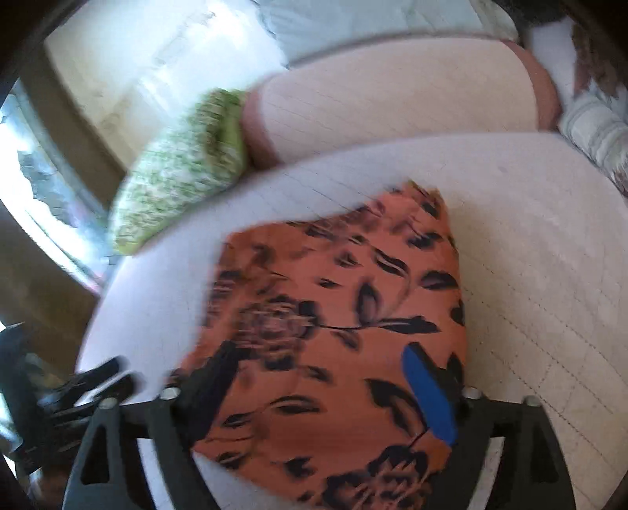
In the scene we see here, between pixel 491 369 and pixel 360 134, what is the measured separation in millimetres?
484

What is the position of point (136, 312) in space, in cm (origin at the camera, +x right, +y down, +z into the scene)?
(-39.2, 8.7, 42.2)

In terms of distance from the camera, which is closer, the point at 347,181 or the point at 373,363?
the point at 373,363

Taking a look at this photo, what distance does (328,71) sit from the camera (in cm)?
40.5

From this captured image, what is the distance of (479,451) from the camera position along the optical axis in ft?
0.135

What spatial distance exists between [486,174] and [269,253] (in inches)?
13.92

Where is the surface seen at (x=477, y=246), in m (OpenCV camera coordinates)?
(0.182, -0.030, 0.230)

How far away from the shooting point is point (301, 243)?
309mm

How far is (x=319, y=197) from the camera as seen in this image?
0.394m

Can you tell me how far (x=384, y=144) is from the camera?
0.429 m

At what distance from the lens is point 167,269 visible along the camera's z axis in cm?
45.8

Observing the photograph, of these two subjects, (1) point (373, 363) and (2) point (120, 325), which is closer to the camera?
(1) point (373, 363)

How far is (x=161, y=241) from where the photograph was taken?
0.557 meters

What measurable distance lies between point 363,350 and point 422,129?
1.556ft

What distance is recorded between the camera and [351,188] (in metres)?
0.380

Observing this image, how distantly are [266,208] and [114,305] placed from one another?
516 mm

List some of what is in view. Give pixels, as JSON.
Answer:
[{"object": "cloth", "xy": [334, 306]}, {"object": "bright window", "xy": [24, 177]}]
